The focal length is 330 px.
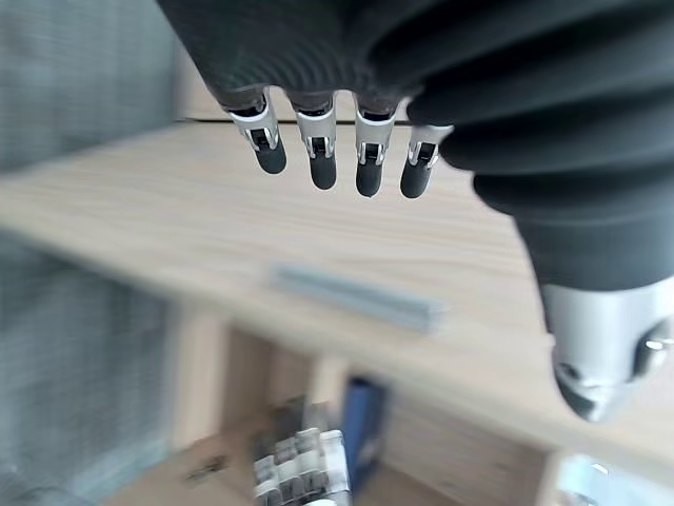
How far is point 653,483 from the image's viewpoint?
0.610 ft

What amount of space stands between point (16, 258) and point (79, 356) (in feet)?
0.738

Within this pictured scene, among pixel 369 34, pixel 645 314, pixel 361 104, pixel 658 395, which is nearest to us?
pixel 369 34

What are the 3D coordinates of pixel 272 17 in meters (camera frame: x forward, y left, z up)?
(0.063, 0.014, 0.048)

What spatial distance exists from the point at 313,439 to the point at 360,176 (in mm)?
200

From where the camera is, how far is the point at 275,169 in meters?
0.186

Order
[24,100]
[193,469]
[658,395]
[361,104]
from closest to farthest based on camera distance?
1. [361,104]
2. [658,395]
3. [24,100]
4. [193,469]

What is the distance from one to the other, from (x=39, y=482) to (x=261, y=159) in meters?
0.858

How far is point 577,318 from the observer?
99mm

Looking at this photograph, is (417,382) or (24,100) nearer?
(417,382)

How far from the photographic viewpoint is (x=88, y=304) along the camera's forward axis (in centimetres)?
63.3

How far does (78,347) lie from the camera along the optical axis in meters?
0.636

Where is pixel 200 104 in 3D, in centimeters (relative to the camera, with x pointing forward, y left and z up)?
(62.4, 27.5, 31.3)

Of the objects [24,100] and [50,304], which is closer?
[24,100]

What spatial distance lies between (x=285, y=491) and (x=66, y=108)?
66.2cm

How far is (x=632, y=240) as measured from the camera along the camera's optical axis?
0.071m

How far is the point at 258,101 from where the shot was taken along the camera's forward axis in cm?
13.0

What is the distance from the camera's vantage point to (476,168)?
0.077 m

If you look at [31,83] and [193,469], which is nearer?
[31,83]

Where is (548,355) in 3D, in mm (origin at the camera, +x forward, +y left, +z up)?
(251, -155, -66)

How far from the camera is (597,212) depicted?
61mm

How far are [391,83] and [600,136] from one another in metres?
0.039

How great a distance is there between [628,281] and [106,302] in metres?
0.803
